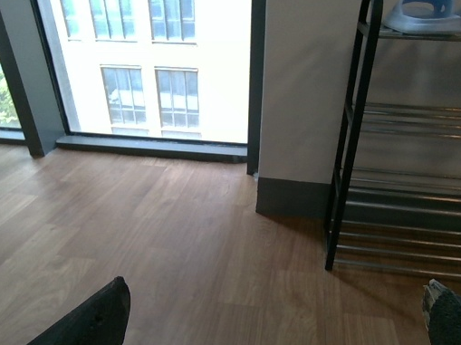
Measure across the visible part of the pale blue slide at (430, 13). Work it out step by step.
Physical size: about 10.8 cm
Endpoints: (389, 13), (453, 13)
Apparent size = 453 - 389 = 64 px
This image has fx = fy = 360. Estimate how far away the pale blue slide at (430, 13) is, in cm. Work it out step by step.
Distance from the camera = focal length * physical size / apparent size = 360 * 10.8 / 64 = 60.8 cm
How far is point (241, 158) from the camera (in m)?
1.445
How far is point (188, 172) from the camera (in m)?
1.349
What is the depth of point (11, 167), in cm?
138.3
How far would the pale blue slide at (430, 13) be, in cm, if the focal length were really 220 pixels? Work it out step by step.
Distance from the camera = focal length * physical size / apparent size = 220 * 10.8 / 64 = 37.1 cm
